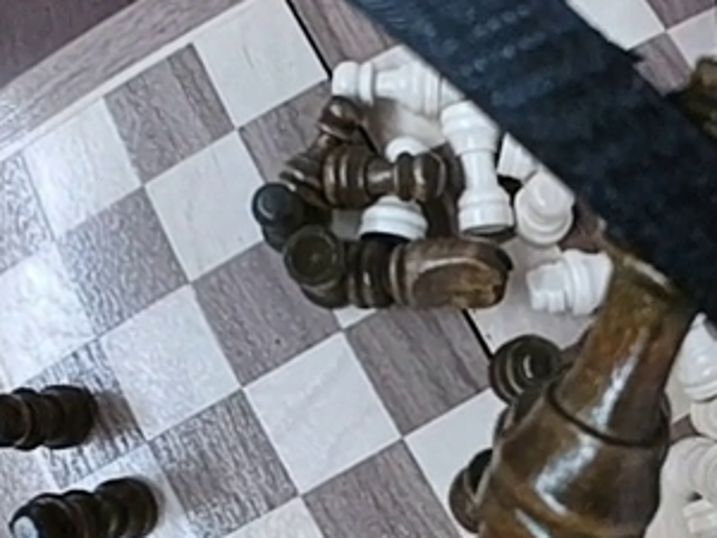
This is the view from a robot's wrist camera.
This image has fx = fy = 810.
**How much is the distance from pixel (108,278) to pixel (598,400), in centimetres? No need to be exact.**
17 centimetres

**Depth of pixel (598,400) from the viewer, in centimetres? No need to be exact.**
7 centimetres

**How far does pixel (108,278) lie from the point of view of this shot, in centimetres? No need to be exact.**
21 centimetres

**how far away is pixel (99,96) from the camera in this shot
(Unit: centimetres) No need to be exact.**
22 centimetres

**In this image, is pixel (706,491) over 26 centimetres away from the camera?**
No

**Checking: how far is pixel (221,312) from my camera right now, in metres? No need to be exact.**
0.21 metres

